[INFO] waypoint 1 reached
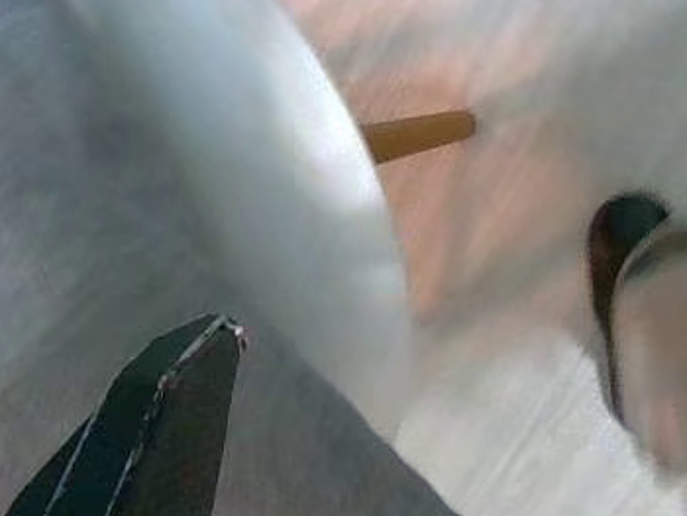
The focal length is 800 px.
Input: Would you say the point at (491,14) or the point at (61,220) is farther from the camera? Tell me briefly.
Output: It would be the point at (491,14).
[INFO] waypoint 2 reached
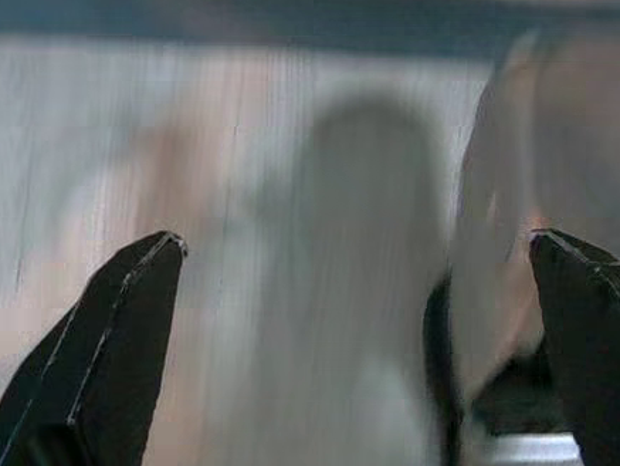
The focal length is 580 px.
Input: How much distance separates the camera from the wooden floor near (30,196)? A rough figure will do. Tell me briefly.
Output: About 529 millimetres.
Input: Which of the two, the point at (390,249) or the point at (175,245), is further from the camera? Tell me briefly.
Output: The point at (390,249) is the more distant one.
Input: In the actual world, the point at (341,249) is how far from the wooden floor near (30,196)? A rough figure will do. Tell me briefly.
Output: I get 288 millimetres.
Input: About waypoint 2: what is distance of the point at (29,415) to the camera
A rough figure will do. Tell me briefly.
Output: That's 70 millimetres.
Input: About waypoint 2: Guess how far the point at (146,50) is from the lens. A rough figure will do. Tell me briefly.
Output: The camera is 515 millimetres from the point at (146,50).
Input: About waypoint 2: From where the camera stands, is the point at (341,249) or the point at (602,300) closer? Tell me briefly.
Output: The point at (602,300) sits closer.
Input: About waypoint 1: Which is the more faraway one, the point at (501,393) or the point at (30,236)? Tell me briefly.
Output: Looks like the point at (501,393).
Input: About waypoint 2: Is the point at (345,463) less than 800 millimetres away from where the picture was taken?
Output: yes
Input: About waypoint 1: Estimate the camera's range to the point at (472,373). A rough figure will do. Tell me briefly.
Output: It's roughly 616 millimetres from the lens.
